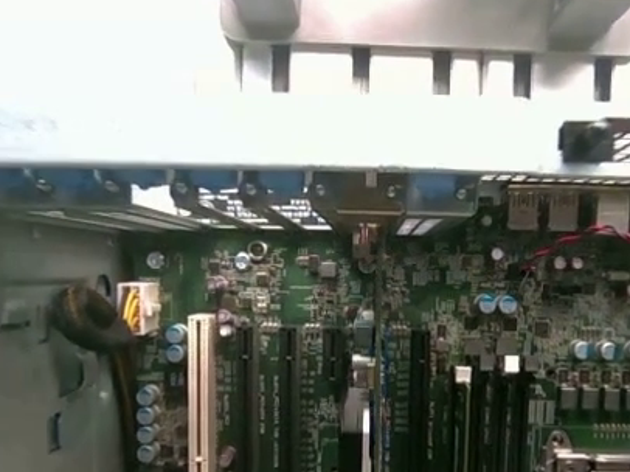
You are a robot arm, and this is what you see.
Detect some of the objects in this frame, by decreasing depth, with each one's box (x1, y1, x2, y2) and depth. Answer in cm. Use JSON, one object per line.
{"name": "blue capacitor", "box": [164, 323, 188, 345], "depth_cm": 28.5}
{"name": "blue capacitor", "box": [569, 340, 593, 362], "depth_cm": 28.4}
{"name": "blue capacitor", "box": [596, 340, 618, 362], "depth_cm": 28.3}
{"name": "blue capacitor", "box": [475, 293, 497, 315], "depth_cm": 28.2}

